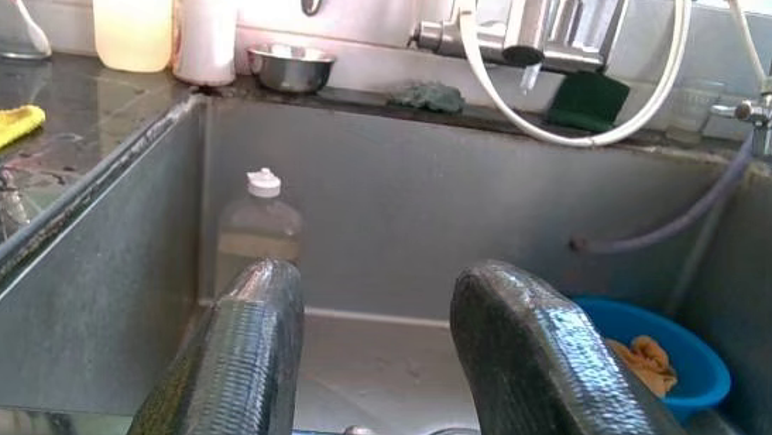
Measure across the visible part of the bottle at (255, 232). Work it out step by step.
Actual size ≈ 7.2 cm
Opposite edges: (219, 230), (299, 236)
Size in pixels = √((299 - 219)² + (236 - 230)²) = 80 px
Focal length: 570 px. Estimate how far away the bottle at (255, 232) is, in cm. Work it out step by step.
Distance from the camera = focal length × actual size / size in pixels = 570 × 7.2 / 80 = 51.3 cm
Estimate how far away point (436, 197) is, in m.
0.548
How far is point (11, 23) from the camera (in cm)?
50.4
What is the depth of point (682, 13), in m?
0.540
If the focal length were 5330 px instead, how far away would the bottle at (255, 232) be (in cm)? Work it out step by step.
Distance from the camera = focal length × actual size / size in pixels = 5330 × 7.2 / 80 = 479.7 cm
